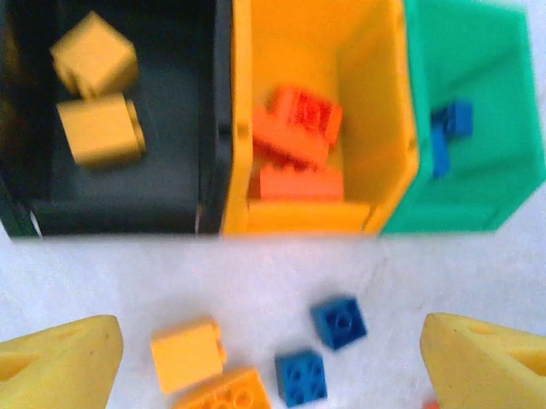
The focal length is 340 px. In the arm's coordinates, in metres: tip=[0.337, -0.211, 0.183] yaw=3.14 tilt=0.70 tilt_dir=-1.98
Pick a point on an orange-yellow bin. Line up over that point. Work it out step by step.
Orange-yellow bin: pixel (375, 102)
Spot straight below the gripper: (198, 291)
Gap right in the picture ≈ 0.117 m
Gap up in the picture ≈ 0.135 m
Picture right, in the arm's axes = (cos(yaw), sin(yaw)) = (cos(3.14), sin(3.14)) = (-1.000, 0.002)
Picture up, in the arm's axes = (-sin(yaw), cos(yaw)) = (-0.002, -1.000)
Move = gap right · picture right + gap up · picture up = 0.117 · (-1.000, 0.002) + 0.135 · (-0.002, -1.000) = (-0.117, -0.135) m
Target = tip + move = (0.337, -0.211) + (-0.117, -0.135) = (0.220, -0.346) m
Length of the move = √((-0.117)² + (-0.135)²) = 0.179 m
Lined up before the move (within 0.02 m)? 0.179 ≥ 0.02, so no
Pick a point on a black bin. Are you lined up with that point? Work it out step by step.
Black bin: pixel (171, 170)
Spot straight below the gripper: (198, 291)
Gap right in the picture ≈ -0.023 m
Gap up in the picture ≈ 0.088 m
Picture right, in the arm's axes = (cos(yaw), sin(yaw)) = (cos(3.14), sin(3.14)) = (-1.000, 0.002)
Picture up, in the arm's axes = (-sin(yaw), cos(yaw)) = (-0.002, -1.000)
Move = gap right · picture right + gap up · picture up = -0.023 · (-1.000, 0.002) + 0.088 · (-0.002, -1.000) = (0.023, -0.088) m
Target = tip + move = (0.337, -0.211) + (0.023, -0.088) = (0.360, -0.299) m
Length of the move = √(0.023² + (-0.088)²) = 0.091 m
Lined up (within 0.02 m)? 0.091 ≥ 0.02, so no
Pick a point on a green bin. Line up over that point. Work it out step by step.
Green bin: pixel (486, 128)
Spot straight below the gripper: (198, 291)
Gap right in the picture ≈ 0.240 m
Gap up in the picture ≈ 0.135 m
Picture right, in the arm's axes = (cos(yaw), sin(yaw)) = (cos(3.14), sin(3.14)) = (-1.000, 0.002)
Picture up, in the arm's axes = (-sin(yaw), cos(yaw)) = (-0.002, -1.000)
Move = gap right · picture right + gap up · picture up = 0.240 · (-1.000, 0.002) + 0.135 · (-0.002, -1.000) = (-0.240, -0.135) m
Target = tip + move = (0.337, -0.211) + (-0.240, -0.135) = (0.097, -0.346) m
Length of the move = √((-0.240)² + (-0.135)²) = 0.275 m
Lined up before the move (within 0.02 m)? 0.275 ≥ 0.02, so no
